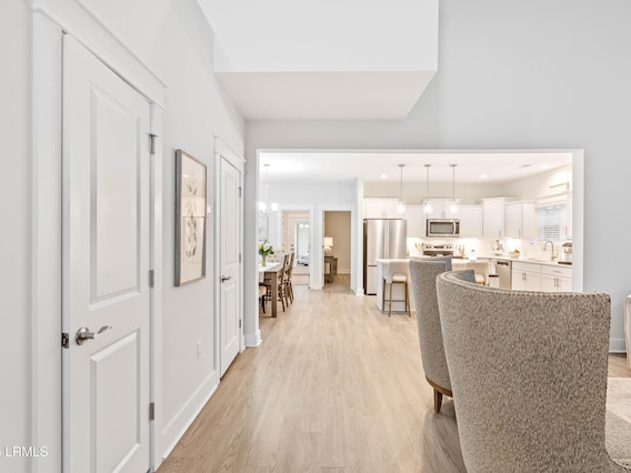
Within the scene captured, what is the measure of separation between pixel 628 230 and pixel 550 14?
239 cm

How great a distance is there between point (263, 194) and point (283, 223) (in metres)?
1.97

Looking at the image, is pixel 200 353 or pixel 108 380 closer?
pixel 108 380

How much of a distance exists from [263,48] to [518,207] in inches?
270

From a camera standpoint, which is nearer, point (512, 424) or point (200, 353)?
point (512, 424)

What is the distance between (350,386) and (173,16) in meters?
2.99

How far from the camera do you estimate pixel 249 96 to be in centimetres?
348

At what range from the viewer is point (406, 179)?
331 inches

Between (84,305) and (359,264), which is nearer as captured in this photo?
(84,305)

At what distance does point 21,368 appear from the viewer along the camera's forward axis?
1.16 meters

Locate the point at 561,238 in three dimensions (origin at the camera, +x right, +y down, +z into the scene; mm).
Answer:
(4435, 29, 6659)

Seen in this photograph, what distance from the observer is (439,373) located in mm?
2505

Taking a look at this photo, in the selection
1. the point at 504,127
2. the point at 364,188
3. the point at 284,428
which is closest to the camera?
the point at 284,428

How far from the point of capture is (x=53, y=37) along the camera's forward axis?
126 centimetres

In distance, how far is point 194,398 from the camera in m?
2.62

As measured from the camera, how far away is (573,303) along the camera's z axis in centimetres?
104

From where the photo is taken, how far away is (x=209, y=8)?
2.86m

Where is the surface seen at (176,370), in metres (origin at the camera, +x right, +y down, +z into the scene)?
(-0.88, 0.84, 2.33)

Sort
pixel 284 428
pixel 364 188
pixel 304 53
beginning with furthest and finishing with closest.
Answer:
1. pixel 364 188
2. pixel 304 53
3. pixel 284 428

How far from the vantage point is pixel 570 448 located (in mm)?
1084

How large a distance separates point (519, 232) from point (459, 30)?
17.2 feet

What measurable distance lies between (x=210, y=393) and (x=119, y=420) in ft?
4.26

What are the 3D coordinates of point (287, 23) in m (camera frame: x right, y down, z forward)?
(-0.22, -1.68, 2.92)
